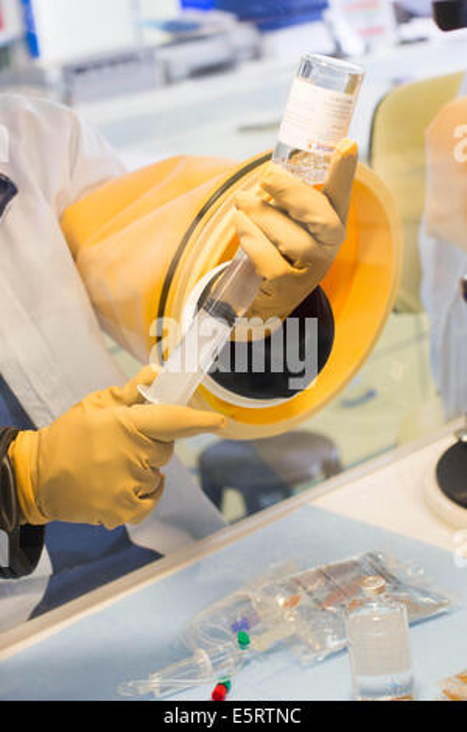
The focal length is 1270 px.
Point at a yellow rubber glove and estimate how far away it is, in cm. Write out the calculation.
Location: (101, 458)
Edges: (19, 499), (218, 415)
Size in the image = sqrt((218 - 19)^2 + (499 - 415)^2) = 216 px
Actual size ≈ 18.9 cm
Depth = focal length * actual size / size in the image = 1270 * 18.9 / 216 = 111.1 cm
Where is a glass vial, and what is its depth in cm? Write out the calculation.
Location: (316, 116)
Edges: (298, 176), (335, 59)
Size in the image = sqrt((335 - 298)^2 + (176 - 59)^2) = 123 px
Actual size ≈ 10.0 cm
Depth = focal length * actual size / size in the image = 1270 * 10.0 / 123 = 103.3 cm
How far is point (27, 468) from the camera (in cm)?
111.8
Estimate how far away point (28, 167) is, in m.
1.262
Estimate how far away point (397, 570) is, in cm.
124.5
